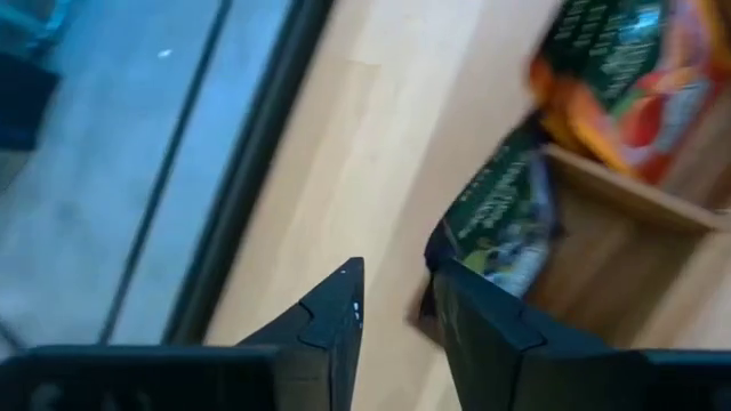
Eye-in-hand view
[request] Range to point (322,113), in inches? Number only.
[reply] 9.4
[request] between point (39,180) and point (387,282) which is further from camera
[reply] point (39,180)
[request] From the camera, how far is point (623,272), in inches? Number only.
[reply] 6.0
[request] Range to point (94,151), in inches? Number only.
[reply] 70.7
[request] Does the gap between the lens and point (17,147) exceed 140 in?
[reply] no
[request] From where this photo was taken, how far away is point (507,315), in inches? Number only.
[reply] 2.7
